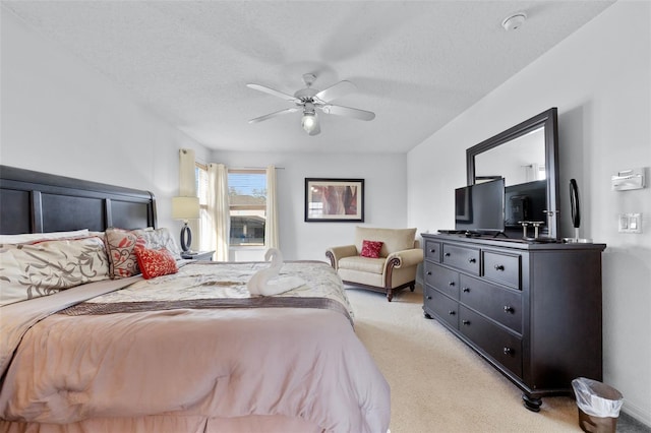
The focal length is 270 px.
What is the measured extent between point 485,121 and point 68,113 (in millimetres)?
3785

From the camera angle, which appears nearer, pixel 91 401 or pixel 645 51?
pixel 91 401

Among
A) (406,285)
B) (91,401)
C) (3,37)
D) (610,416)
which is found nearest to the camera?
(91,401)

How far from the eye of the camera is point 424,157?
458cm

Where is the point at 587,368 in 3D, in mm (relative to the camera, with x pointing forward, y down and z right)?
(1700, 942, 1622)

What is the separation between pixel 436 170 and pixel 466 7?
8.68 feet

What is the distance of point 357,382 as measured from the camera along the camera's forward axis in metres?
1.11

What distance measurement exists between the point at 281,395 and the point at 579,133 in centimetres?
247

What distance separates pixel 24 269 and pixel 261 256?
3.89m

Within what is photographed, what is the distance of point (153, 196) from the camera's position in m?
3.14

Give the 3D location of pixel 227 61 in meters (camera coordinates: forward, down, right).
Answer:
(2.23, -1.26, -0.80)

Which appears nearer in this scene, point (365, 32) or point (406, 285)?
point (365, 32)

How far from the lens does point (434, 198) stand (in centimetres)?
421

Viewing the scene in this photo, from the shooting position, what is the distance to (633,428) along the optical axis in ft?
4.90

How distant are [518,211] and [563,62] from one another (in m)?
1.14

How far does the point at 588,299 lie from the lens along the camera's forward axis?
1.70 meters

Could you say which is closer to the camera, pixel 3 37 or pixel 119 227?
pixel 3 37

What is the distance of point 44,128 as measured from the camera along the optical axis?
1.94 meters

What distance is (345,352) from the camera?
1.12 m

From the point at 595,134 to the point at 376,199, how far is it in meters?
3.73

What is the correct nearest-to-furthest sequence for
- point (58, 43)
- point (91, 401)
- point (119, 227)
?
point (91, 401), point (58, 43), point (119, 227)

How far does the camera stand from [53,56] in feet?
6.56

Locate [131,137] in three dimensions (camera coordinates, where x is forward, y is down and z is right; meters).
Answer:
(2.90, -0.83, -2.04)
